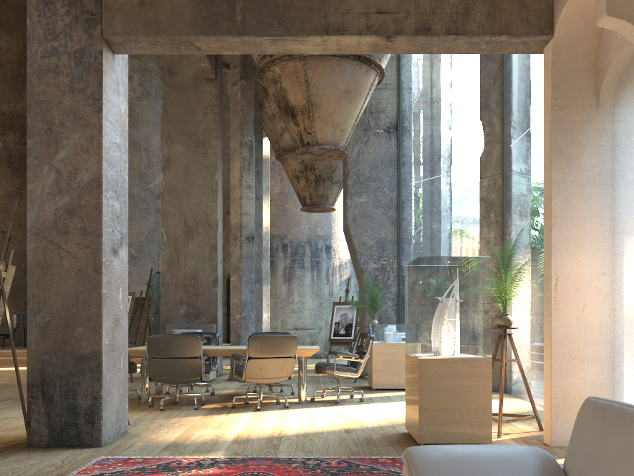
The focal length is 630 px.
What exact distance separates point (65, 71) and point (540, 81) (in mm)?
11152

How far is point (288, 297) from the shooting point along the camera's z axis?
18462 millimetres

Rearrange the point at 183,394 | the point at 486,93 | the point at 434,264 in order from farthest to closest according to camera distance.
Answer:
the point at 434,264 → the point at 486,93 → the point at 183,394

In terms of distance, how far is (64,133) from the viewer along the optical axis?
17.3 ft

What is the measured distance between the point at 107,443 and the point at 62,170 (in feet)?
7.43

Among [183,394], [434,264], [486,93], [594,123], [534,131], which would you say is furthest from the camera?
[434,264]

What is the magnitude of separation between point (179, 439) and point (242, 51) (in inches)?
132

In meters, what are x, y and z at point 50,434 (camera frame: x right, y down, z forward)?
(-2.16, 1.58, 4.93)

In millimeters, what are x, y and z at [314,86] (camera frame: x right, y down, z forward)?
(-33, -2177, 9576)

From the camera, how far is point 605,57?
5293 mm

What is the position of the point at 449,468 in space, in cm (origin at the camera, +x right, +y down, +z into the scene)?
(48, 83, 222)

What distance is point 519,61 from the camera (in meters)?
23.8

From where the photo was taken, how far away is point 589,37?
539 cm

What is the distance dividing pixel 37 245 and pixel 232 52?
2.30m

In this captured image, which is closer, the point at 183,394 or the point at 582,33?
the point at 582,33

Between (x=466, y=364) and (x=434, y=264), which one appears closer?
(x=466, y=364)

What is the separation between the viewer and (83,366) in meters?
5.01

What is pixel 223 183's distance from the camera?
19.9 m

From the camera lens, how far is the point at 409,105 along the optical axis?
27.4 metres

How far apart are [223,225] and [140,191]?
262cm

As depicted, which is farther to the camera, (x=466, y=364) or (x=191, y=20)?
(x=191, y=20)

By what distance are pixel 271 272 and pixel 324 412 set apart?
1179 centimetres

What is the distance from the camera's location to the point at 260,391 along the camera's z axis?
7427 mm
